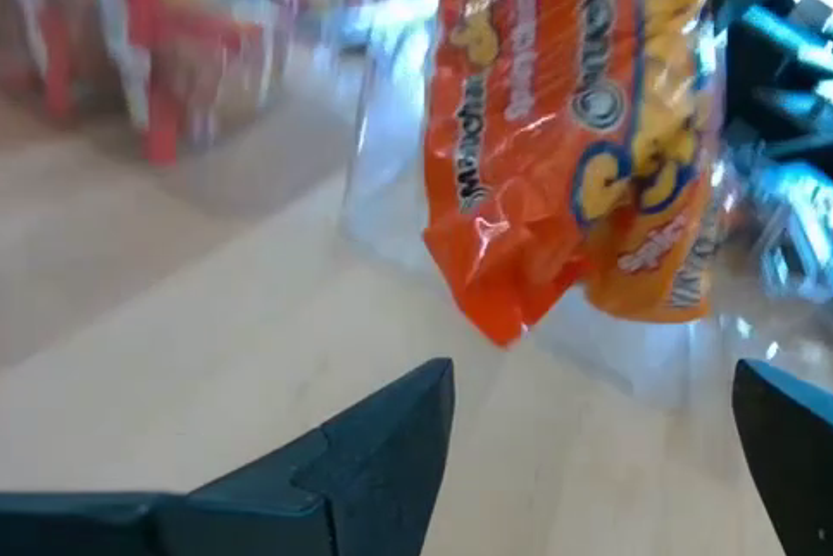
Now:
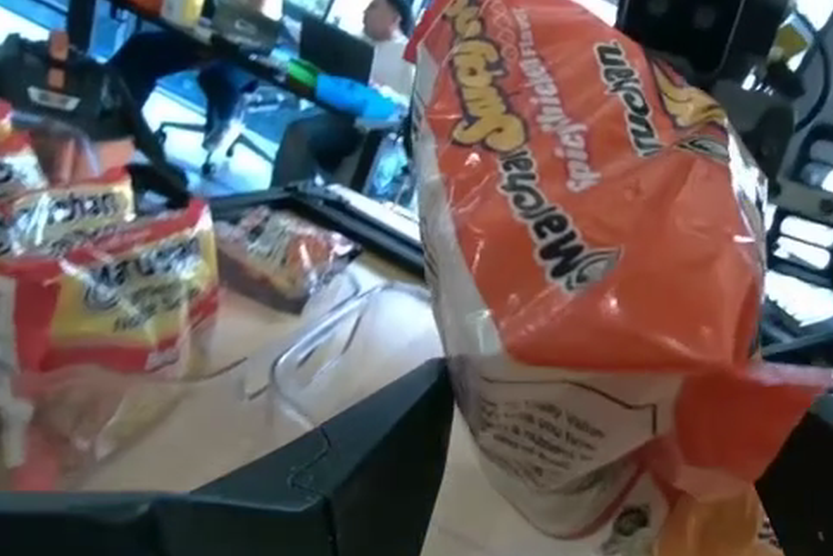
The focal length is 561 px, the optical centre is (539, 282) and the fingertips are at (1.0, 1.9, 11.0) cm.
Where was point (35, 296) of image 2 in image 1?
out of view
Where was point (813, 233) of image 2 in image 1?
out of view
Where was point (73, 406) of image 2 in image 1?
[185, 73]
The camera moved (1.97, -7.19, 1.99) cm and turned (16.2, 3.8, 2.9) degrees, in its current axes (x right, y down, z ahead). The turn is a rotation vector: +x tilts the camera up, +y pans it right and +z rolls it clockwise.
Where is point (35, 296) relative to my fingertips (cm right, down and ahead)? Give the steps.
Same point in image 1: out of view, so can't triangulate
Depth by eye ≈ 23.0 cm
Right of the camera ≈ -21.0 cm
Down from the camera ≈ 0.6 cm
Offset = (right, down, depth) − fingertips = (-21.0, 0.6, 23.0) − (1.0, 1.9, 11.0) = (-22.0, -1.3, 12.0) cm
Between the fingers? no
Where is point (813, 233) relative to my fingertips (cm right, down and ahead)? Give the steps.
Same point in image 1: out of view, so can't triangulate
Depth by eye ≈ 20.7 cm
Right of the camera = (x − centre x) × depth / focal length = (813 − 539) × 20.7 / 561 = 10.1 cm
Down from the camera = (y − centre y) × depth / focal length = (233 − 282) × 20.7 / 561 = -1.8 cm
Offset = (right, down, depth) − fingertips = (10.1, -1.8, 20.7) − (1.0, 1.9, 11.0) = (9.1, -3.7, 9.7) cm
Between the fingers? no
